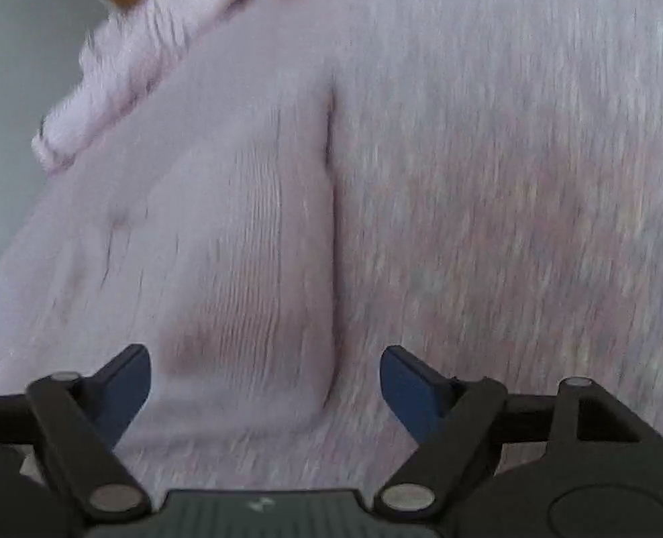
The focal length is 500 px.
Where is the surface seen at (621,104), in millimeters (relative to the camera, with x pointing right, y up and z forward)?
(119, 63, 170)

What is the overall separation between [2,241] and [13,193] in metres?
0.274

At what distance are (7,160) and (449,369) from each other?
2567mm

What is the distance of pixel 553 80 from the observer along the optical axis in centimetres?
20.5

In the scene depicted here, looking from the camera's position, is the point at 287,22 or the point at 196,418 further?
the point at 287,22

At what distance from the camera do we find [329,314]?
0.212 m

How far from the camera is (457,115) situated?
0.236 metres

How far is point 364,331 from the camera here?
0.196 metres

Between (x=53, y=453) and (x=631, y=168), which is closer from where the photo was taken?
(x=53, y=453)

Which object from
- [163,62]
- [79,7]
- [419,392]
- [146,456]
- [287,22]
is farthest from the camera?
[79,7]

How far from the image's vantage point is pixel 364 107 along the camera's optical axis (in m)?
0.302

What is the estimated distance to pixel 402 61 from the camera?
12.09 inches

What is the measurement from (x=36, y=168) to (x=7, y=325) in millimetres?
2024

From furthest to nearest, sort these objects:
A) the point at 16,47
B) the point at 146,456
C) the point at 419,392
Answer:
1. the point at 16,47
2. the point at 146,456
3. the point at 419,392

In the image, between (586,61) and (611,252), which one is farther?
(586,61)

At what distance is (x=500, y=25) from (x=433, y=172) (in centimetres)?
11.5

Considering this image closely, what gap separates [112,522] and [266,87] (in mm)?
434

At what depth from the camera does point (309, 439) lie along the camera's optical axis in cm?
17.9

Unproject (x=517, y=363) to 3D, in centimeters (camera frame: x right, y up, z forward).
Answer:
(5.9, -3.0, 14.7)

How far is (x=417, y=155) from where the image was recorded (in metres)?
0.238

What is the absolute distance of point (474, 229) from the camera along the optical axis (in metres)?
0.189

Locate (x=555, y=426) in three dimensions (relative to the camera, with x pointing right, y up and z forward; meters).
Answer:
(0.039, -0.027, 0.076)
